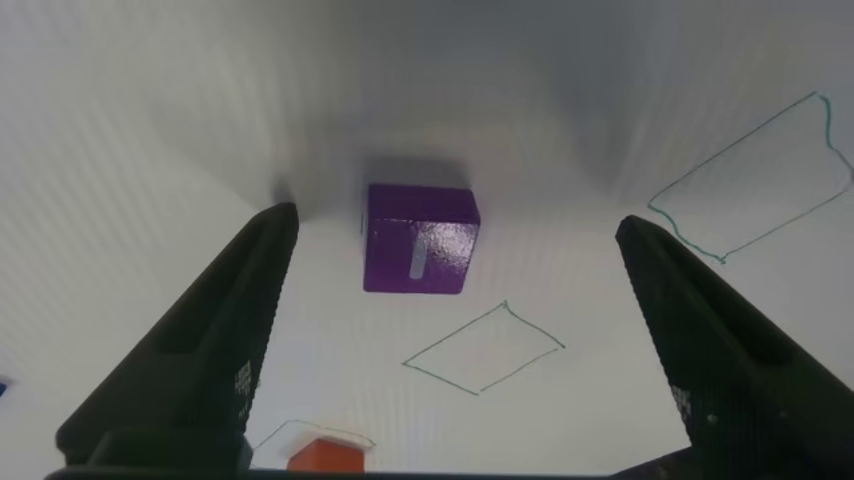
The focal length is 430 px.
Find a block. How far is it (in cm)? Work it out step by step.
Pixel: (422, 219)
Opposite edges: (366, 237), (474, 243)
Span in pixels = √((474 - 366)² + (243 - 237)²) = 108 px
Physical span ≈ 2.9 cm
Depth = focal length × physical span / span in pixels = 430 × 2.9 / 108 = 11.5 cm
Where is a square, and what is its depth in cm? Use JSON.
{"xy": [499, 342], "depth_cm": 17.7}
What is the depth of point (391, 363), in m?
0.181
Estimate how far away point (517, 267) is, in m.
0.149
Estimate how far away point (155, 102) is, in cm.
10.2
